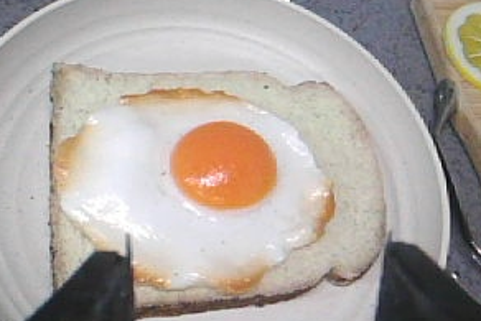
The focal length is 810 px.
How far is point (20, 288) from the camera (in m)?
0.291
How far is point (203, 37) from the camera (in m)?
0.376
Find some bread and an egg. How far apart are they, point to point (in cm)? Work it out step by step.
Bread: pixel (340, 257), depth ≈ 31.6 cm
Egg: pixel (211, 183), depth ≈ 31.0 cm
Offset across the image ≈ 5.8 cm
Depth offset = 31.6 − 31.0 = 0.6 cm
Straight-line distance = √(offset across the image² + depth offset²) = √(5.8² + 0.6²) = 5.8 cm
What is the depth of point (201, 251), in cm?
29.7
